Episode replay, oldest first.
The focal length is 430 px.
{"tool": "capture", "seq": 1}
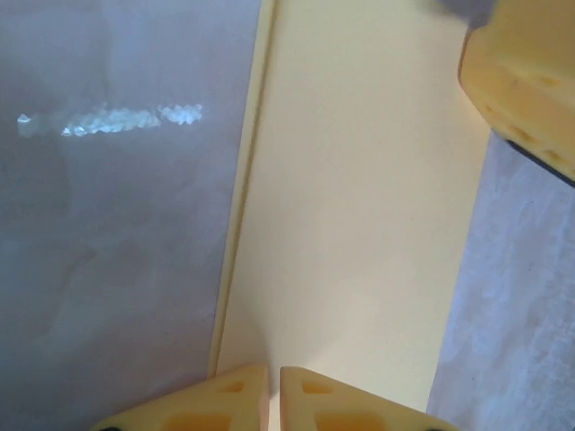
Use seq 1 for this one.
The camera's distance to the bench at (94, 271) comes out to 6 centimeters.
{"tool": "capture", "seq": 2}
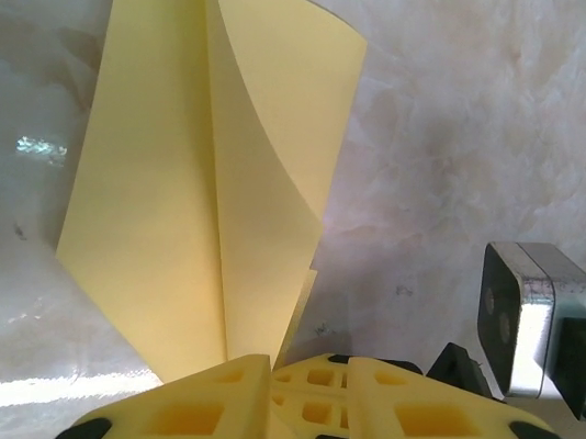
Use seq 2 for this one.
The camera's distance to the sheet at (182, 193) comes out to 14 centimeters.
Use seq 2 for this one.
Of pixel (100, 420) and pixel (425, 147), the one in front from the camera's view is pixel (100, 420).
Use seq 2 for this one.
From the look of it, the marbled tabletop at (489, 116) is 24 centimeters from the camera.
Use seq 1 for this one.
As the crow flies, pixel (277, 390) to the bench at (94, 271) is 4 centimeters.
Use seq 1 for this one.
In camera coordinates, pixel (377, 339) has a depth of 12 centimeters.
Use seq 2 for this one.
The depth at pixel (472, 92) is 23 centimeters.
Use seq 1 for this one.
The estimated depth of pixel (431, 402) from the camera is 16 centimeters.
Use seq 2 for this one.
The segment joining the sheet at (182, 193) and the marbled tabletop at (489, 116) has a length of 19 centimeters.
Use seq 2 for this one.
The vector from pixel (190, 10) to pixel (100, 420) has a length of 12 centimeters.
